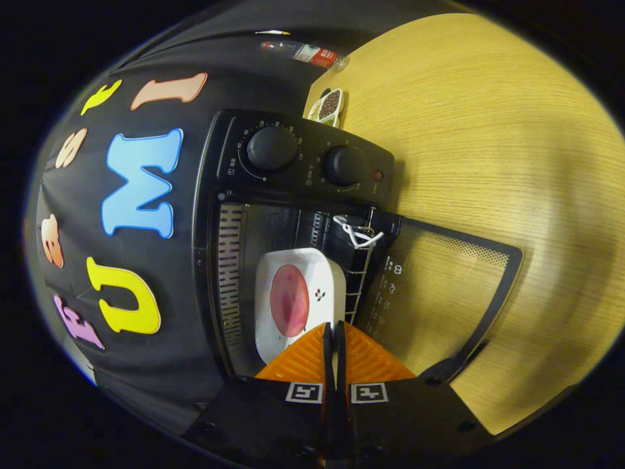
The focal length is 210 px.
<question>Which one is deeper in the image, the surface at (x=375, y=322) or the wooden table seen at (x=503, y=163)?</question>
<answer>surface at (x=375, y=322)</answer>
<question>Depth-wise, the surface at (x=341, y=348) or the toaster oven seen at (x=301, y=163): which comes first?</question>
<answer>surface at (x=341, y=348)</answer>
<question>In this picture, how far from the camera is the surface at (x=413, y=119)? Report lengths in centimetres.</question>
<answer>17.6</answer>
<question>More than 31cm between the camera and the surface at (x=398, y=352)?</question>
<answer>No.</answer>
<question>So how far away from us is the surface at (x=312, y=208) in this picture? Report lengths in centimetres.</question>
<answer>16.7</answer>
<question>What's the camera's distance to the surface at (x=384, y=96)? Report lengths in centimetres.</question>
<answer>21.1</answer>
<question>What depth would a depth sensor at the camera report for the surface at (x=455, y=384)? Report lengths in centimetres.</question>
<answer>11.5</answer>
